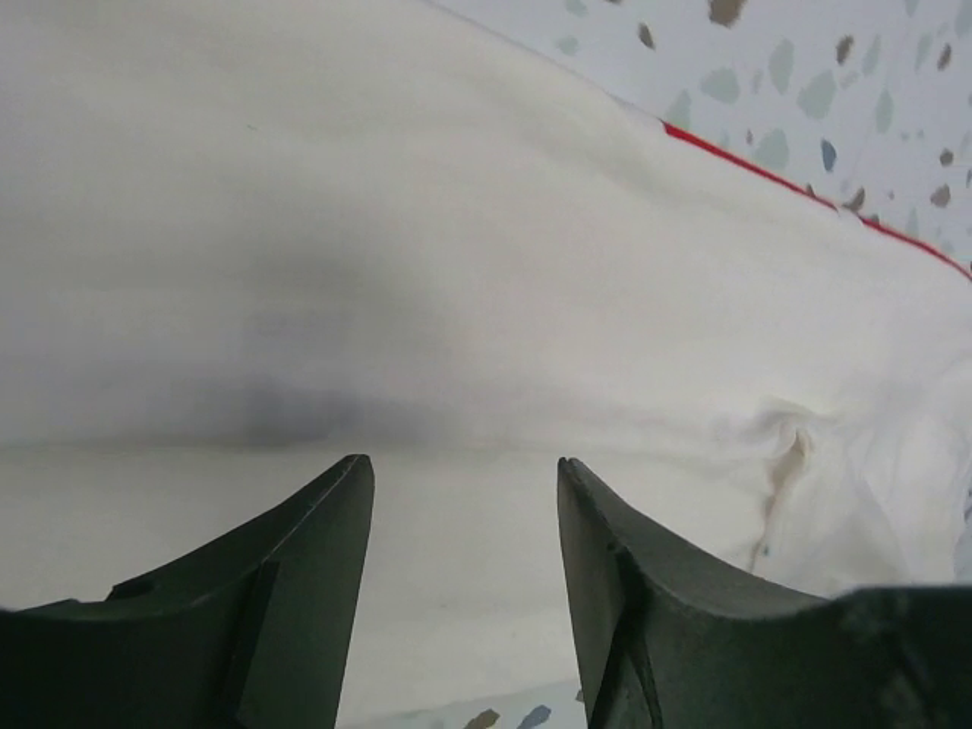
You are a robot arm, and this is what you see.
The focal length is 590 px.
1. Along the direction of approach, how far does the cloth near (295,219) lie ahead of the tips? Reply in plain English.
The cloth near (295,219) is 5.6 cm ahead.
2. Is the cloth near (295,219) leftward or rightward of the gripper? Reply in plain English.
Easy: left.
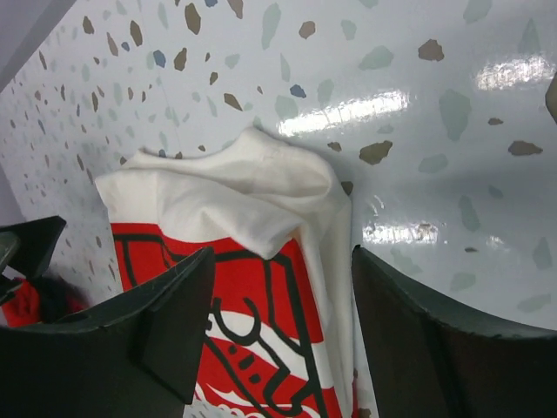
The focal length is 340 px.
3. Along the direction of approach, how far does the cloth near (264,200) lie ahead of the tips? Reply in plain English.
The cloth near (264,200) is 5.4 cm ahead.
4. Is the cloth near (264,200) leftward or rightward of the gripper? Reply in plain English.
Easy: left.
